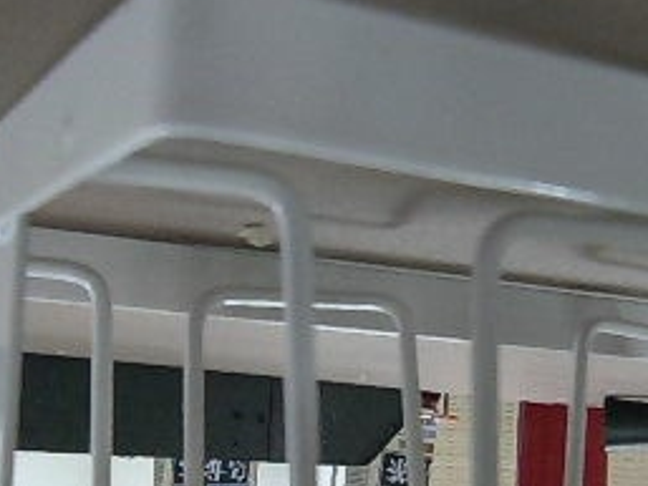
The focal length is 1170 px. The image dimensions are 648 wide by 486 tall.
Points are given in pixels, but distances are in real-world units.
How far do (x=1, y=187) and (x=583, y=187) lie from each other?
0.074 m

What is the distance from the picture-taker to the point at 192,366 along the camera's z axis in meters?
0.225

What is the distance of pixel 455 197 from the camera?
0.597 ft

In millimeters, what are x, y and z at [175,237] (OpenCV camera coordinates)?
(-29, -1, 228)

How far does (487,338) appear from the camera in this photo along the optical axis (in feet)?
0.460

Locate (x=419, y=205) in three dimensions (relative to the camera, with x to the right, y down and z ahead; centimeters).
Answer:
(1.5, -0.6, 19.0)

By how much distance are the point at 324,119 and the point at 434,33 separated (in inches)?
0.57

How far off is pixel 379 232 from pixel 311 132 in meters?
0.110

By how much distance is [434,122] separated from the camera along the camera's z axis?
0.359ft

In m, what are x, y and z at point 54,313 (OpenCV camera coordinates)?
(-0.085, 0.022, 0.370)

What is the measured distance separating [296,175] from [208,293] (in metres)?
0.069

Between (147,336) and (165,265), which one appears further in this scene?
(147,336)

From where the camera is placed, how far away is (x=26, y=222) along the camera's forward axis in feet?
0.480

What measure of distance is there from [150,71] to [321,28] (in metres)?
0.016

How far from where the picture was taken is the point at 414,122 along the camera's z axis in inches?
4.27

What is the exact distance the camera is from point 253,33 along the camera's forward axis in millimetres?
103

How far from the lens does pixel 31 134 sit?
0.451ft

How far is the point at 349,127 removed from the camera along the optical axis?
0.105 meters
